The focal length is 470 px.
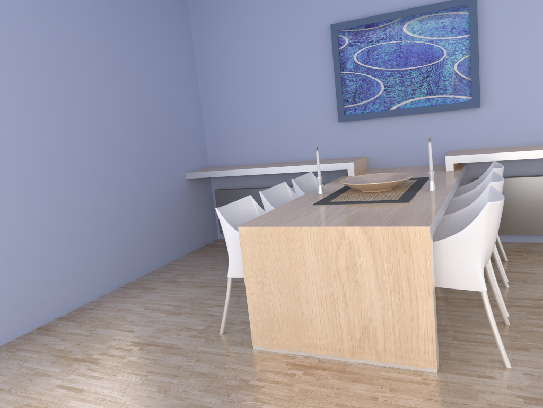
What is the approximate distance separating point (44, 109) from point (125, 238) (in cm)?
128

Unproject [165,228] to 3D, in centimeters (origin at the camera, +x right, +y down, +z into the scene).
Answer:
(-105, 24, 465)

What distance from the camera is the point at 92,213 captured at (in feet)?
12.6

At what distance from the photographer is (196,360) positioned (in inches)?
103

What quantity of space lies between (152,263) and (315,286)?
8.06ft

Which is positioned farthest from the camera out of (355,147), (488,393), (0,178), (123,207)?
(355,147)

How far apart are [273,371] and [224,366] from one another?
0.93 feet

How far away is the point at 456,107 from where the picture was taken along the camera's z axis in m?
4.06

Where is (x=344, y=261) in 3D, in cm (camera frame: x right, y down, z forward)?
(36, 28, 233)

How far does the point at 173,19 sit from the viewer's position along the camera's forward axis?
483cm

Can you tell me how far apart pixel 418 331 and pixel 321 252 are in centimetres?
59

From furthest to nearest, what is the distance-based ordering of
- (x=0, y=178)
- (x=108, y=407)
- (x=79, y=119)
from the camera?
(x=79, y=119), (x=0, y=178), (x=108, y=407)

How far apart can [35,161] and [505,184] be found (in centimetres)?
374

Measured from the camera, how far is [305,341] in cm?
253

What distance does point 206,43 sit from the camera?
16.6ft

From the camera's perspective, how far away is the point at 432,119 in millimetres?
4225

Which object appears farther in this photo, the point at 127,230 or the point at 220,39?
the point at 220,39

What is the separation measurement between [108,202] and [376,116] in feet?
8.26

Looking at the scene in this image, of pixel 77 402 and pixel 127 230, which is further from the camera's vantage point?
pixel 127 230

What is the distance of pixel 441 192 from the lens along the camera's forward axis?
2.93m

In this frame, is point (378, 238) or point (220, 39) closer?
point (378, 238)

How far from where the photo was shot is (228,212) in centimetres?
302

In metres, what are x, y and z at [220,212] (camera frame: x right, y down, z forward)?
(-0.31, 0.05, 2.90)
